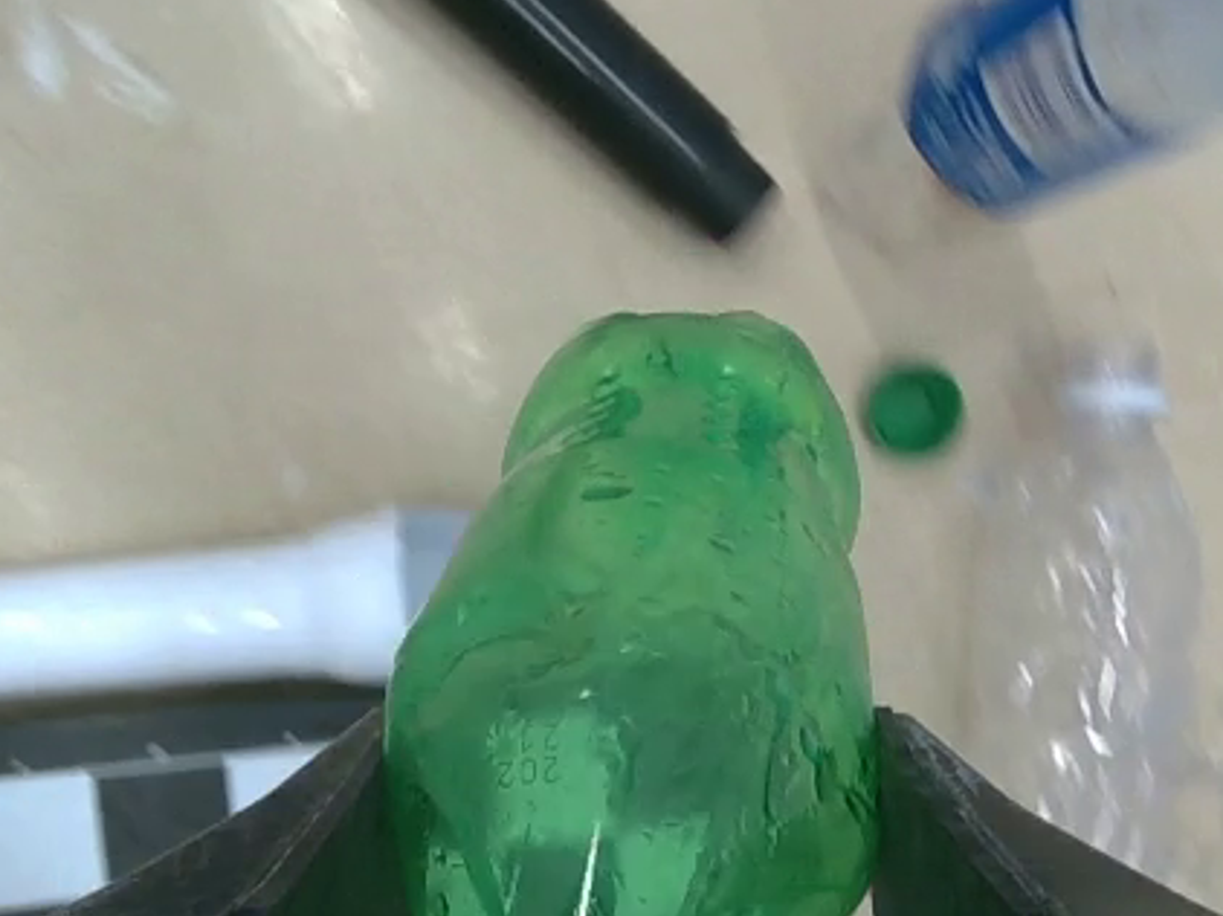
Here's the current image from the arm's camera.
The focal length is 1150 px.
[request] If this photo were mirrored horizontally, would the green cap near <911, 407> appear to the left or right of the green bottle near <633, 752>?
[reply] left
[request] If the photo were read like a map with north at the top, which of the green bottle near <633, 752> or the green cap near <911, 407> would be further north?
[reply] the green cap
[request] For the green cap near <911, 407> and the green bottle near <633, 752> to be equally far from the camera by moving only the green cap near <911, 407>, should the green cap near <911, 407> go toward the camera or away from the camera?
[reply] toward the camera
[request] If the green bottle near <633, 752> and the green cap near <911, 407> swapped places, would the green bottle near <633, 752> end up farther from the camera than it is now?
[reply] yes
[request] For a narrow frame that holds only half the photo, left or right, which half should go in so the green cap near <911, 407> is excluded?
[reply] left
